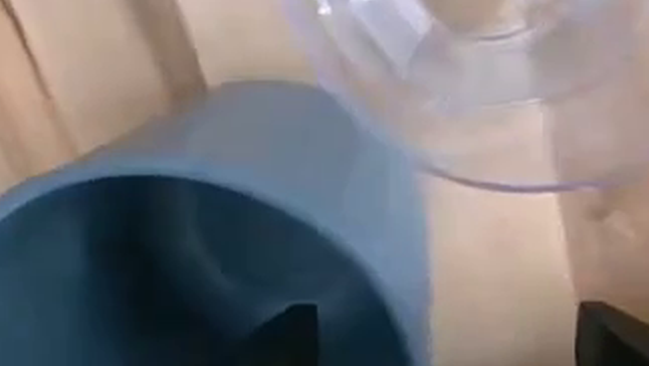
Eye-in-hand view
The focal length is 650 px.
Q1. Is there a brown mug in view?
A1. no

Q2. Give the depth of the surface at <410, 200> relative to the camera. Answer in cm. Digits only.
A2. 16

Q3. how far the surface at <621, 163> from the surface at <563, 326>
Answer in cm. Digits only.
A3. 5

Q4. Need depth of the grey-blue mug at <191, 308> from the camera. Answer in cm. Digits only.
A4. 19

